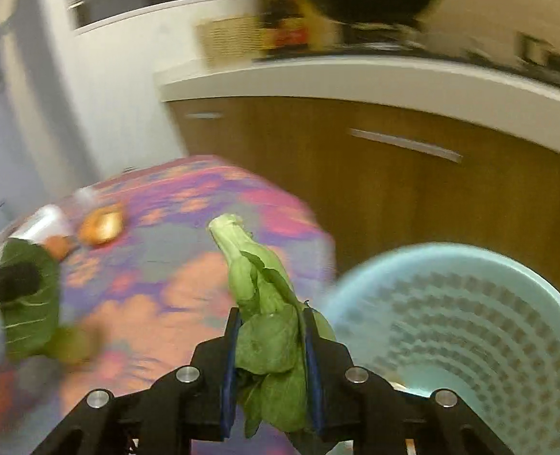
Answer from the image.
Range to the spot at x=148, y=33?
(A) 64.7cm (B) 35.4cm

(A) 64.7cm

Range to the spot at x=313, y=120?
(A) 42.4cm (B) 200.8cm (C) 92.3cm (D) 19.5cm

(A) 42.4cm

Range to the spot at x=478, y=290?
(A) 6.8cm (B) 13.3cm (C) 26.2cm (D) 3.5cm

(C) 26.2cm

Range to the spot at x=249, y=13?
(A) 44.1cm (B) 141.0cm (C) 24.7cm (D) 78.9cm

(D) 78.9cm

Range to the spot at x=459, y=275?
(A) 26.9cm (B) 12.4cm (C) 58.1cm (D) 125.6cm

(A) 26.9cm

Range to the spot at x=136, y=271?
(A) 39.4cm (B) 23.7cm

(B) 23.7cm

